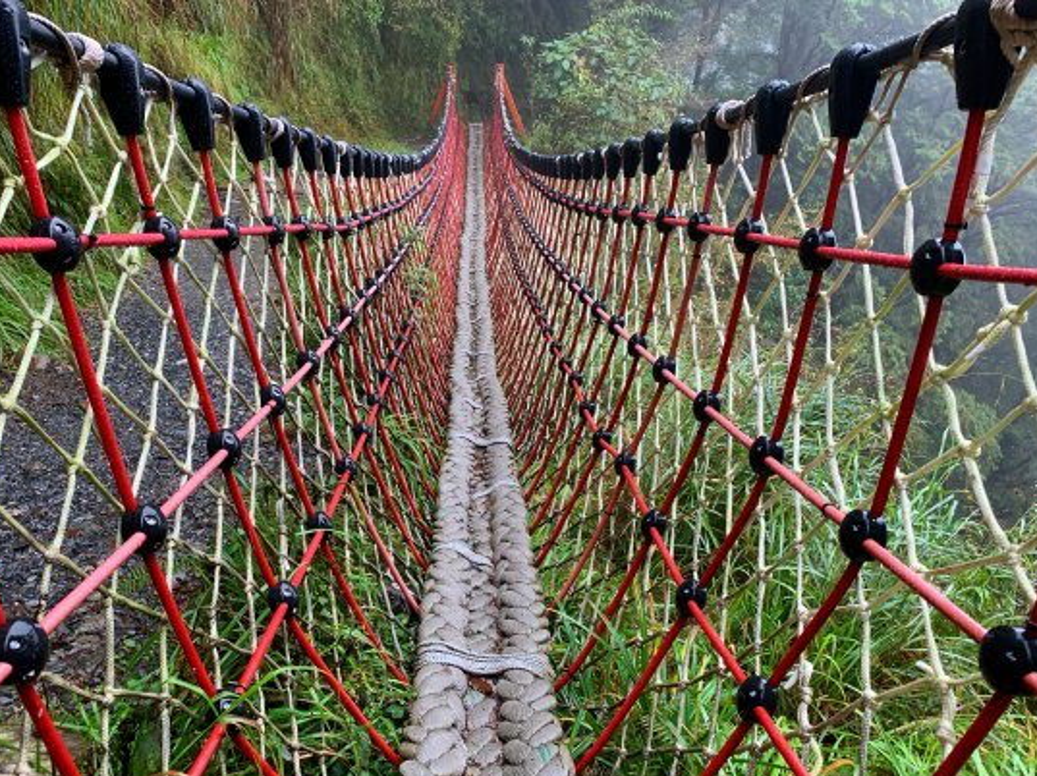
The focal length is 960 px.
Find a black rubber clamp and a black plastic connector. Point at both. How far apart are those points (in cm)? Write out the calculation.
Black rubber clamp: at (124, 89), depth: about 106.6 cm
Black plastic connector: at (850, 91), depth: about 107.4 cm
Difference across the image: about 81.2 cm
Depth difference = 107.4 - 106.6 = 0.8 cm
Total distance = sqrt(difference across the image^2 + depth difference^2) = sqrt(81.2^2 + 0.8^2) = 81.2 cm
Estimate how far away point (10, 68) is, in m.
0.833
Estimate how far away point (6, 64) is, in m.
0.831
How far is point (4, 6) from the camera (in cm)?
81.1
